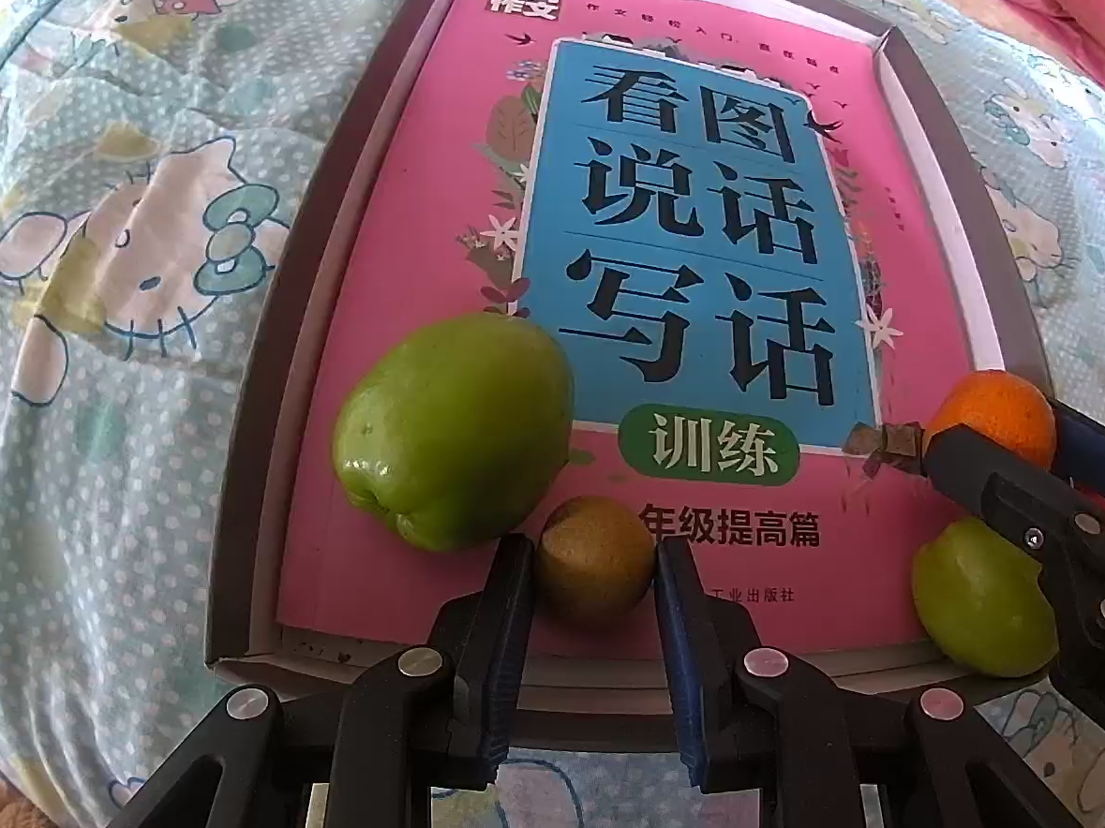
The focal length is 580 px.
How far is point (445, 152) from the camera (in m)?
0.167
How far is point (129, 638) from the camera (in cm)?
9.8
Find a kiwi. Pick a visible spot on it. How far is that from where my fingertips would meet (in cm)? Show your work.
Where the fingertips would meet: at (598, 554), depth ≈ 13.1 cm
Kiwi: at (595, 561), depth ≈ 11.0 cm
Ahead = object depth − fingertip depth = 11.0 − 13.1 = -2.1 cm
Right of the fingertips ≈ -0.1 cm
Down from the fingertips ≈ -0.4 cm
Total distance = √(ahead² + right² + down²) = √((-2.1)² + (-0.1)² + (-0.4)²) = 2.1 cm
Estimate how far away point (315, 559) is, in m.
0.117
